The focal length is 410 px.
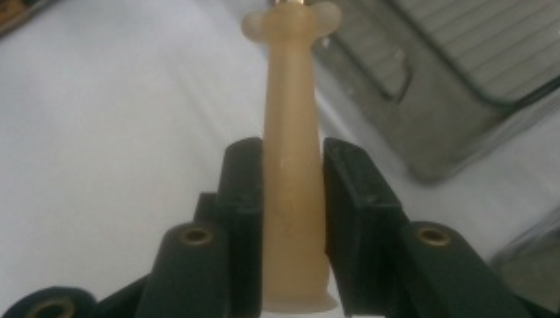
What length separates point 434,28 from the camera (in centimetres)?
23.2

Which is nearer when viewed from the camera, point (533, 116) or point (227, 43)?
point (533, 116)

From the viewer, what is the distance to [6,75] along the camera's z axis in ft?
0.74

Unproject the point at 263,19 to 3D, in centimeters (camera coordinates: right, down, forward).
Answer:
(-0.4, -3.2, 9.2)

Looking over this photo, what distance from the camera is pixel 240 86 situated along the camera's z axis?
221mm

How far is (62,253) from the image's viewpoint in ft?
0.61

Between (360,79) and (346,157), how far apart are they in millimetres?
109

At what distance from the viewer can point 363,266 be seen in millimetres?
75

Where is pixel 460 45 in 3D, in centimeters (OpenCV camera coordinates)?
(10.0, -6.3, 22.7)

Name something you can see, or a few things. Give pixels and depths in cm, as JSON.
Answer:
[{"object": "spoon", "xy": [291, 106], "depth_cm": 8.8}]

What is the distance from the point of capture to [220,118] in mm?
213

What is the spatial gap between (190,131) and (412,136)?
10.9 centimetres

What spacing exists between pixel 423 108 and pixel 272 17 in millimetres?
90

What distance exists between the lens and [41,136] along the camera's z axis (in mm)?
211

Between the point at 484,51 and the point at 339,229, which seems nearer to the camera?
the point at 339,229

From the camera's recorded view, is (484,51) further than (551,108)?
Yes

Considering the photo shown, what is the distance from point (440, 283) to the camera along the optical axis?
60 mm

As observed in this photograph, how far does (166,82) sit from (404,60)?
13.1 cm
